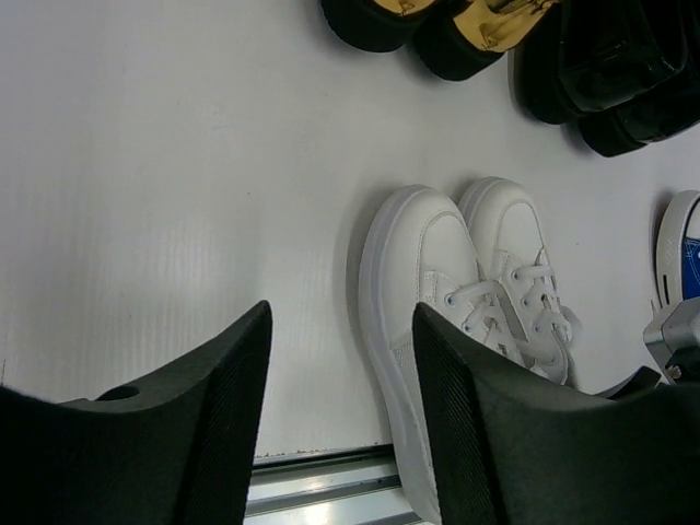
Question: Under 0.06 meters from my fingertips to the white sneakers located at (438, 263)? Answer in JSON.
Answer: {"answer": false}

